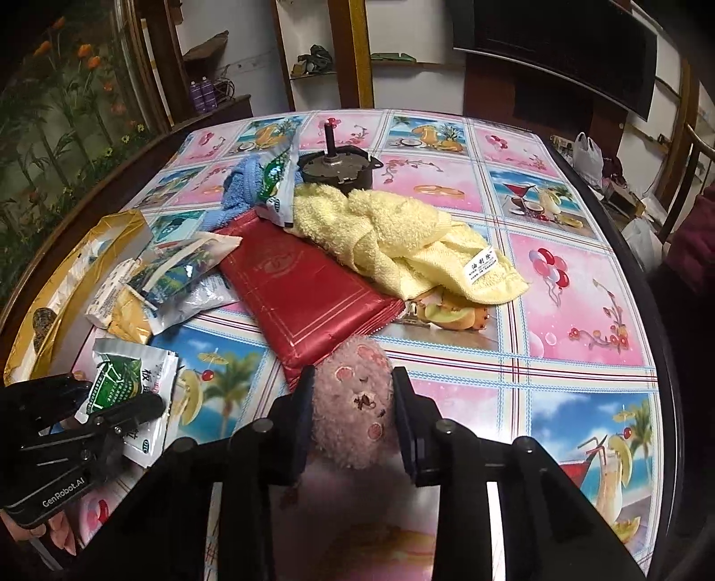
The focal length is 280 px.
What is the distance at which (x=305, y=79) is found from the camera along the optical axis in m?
1.080

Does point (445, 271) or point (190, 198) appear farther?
point (190, 198)

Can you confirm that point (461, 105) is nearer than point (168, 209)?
No

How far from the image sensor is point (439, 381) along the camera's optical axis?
0.474 ft

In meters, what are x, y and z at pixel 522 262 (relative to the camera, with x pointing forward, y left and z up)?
(0.193, -0.137, 0.033)

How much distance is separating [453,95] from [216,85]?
4.318 feet

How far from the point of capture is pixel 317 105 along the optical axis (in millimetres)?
1228

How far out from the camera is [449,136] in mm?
359

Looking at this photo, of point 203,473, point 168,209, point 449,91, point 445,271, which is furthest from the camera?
point 449,91

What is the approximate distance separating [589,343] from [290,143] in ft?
0.899

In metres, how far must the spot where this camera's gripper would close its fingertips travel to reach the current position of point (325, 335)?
0.032

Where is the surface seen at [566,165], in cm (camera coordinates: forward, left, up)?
(31.1, -35.3, 22.9)

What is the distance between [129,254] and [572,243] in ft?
1.564

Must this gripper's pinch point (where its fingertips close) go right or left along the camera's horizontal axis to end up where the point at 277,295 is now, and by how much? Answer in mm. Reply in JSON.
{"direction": "left", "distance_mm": 48}

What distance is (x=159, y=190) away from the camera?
1.234 feet

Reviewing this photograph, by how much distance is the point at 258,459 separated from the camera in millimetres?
62

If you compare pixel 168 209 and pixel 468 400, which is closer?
pixel 468 400

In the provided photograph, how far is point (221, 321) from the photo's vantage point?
0.605ft

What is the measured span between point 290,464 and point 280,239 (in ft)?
0.534

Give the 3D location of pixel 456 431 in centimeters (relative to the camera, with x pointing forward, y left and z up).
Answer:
(7.4, -3.1, -3.9)

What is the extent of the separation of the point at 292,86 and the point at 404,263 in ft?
4.662

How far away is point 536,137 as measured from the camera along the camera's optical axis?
366 mm

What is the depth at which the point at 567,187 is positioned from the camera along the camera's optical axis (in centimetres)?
26.9

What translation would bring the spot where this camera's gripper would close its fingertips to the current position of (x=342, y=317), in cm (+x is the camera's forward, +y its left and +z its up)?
(2.5, 0.7, 2.8)

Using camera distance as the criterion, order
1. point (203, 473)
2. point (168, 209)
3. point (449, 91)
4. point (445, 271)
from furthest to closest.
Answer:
point (449, 91)
point (168, 209)
point (445, 271)
point (203, 473)

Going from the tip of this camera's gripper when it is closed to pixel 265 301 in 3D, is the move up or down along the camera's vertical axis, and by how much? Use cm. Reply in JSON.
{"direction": "up", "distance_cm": 3.7}

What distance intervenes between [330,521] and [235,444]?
79mm
